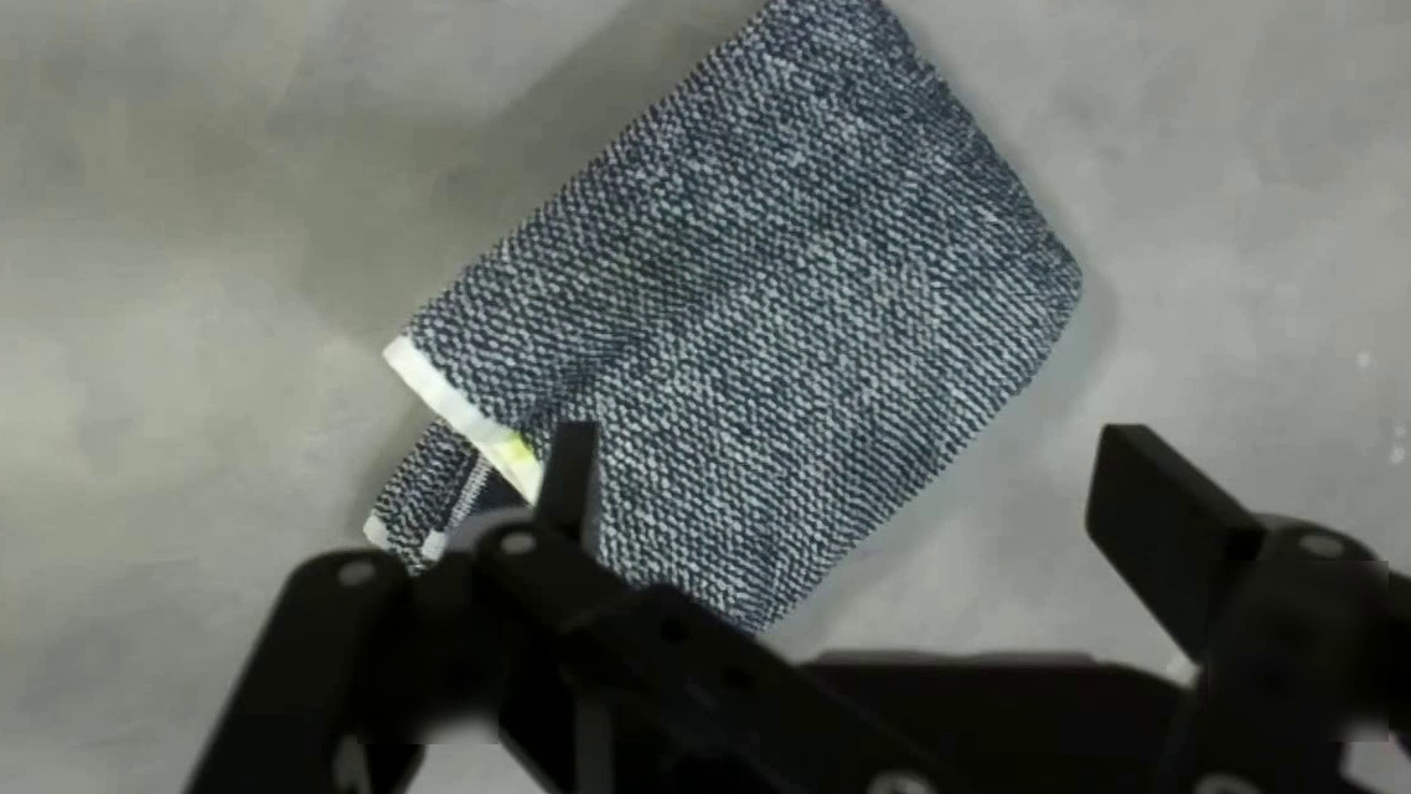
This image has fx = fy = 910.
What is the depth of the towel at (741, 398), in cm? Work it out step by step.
True size ~ 13.9 cm
Opposite edges: (560, 191), (864, 537)
Size in the image = sqrt((864 - 560)**2 + (537 - 191)**2) = 461 px
Distance from the camera = focal length * true size / size in the image = 910 * 13.9 / 461 = 27.4 cm
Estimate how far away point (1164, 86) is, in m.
0.34
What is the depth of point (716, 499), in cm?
26.1
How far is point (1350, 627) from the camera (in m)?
0.09
